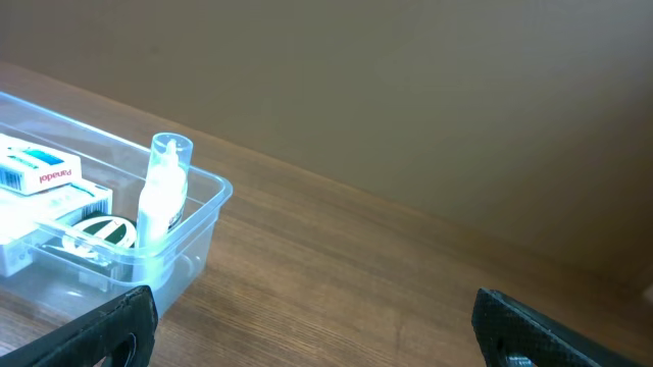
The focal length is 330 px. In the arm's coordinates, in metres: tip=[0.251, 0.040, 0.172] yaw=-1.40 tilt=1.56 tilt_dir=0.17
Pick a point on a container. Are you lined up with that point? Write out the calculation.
Container: at (55, 290)
Where the gripper would land if lowered straight down: below the picture
Gap right in the picture ≈ -0.177 m
Gap up in the picture ≈ 0.135 m
Picture right, in the arm's axes = (cos(yaw), sin(yaw)) = (cos(-1.40), sin(-1.40)) = (0.170, -0.985)
Picture up, in the arm's axes = (-sin(yaw), cos(yaw)) = (0.985, 0.170)
Move = gap right × picture right + gap up × picture up = -0.177 × (0.170, -0.985) + 0.135 × (0.985, 0.170) = (0.103, 0.197) m
New position = tip + move = (0.251, 0.040) + (0.103, 0.197) = (0.354, 0.237) m
Distance to move = √(0.103² + 0.197²) = 0.222 m
Lined up (within 0.02 m)? 0.222 ≥ 0.02, so no
